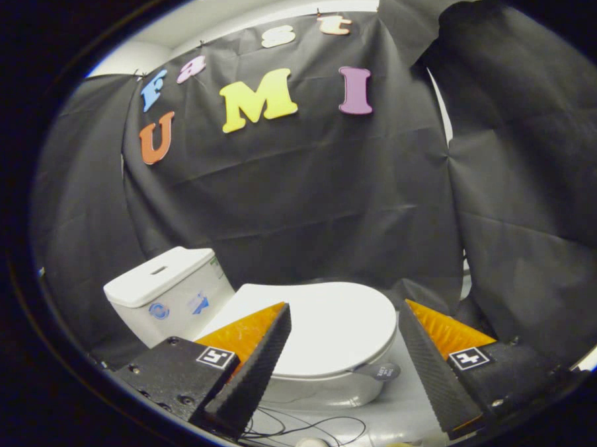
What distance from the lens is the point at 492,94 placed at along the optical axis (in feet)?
0.95

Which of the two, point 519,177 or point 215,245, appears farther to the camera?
point 215,245

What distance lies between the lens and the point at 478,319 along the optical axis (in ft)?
1.88

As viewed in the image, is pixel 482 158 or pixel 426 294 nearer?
pixel 482 158

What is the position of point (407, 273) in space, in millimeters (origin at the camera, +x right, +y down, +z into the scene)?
(552, 302, 972)

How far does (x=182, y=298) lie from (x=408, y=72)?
4.039 ft

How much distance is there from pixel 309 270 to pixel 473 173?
0.94m

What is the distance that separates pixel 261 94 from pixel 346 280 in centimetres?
120.8

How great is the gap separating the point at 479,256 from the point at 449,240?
0.858 feet

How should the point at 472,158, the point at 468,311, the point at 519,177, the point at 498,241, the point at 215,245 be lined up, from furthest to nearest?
the point at 215,245, the point at 468,311, the point at 472,158, the point at 498,241, the point at 519,177

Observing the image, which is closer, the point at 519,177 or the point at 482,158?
the point at 519,177

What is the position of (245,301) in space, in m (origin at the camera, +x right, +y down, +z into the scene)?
(-0.154, 0.237, 0.530)

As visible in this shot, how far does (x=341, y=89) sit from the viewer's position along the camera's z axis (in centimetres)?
78.7

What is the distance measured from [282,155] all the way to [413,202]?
0.65 metres

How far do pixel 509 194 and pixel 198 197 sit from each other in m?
1.37

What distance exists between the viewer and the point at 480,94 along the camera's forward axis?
338mm

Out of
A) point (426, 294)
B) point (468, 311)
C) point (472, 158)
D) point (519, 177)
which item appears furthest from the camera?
point (426, 294)

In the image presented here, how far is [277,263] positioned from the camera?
1.15 metres

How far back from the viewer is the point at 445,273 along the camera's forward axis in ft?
2.71

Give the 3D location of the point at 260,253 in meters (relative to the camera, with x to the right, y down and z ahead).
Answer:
(-0.215, 0.187, 1.147)

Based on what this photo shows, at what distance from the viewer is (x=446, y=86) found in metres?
0.48

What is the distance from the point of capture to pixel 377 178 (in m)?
0.91

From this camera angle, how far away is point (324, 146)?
90.4 cm
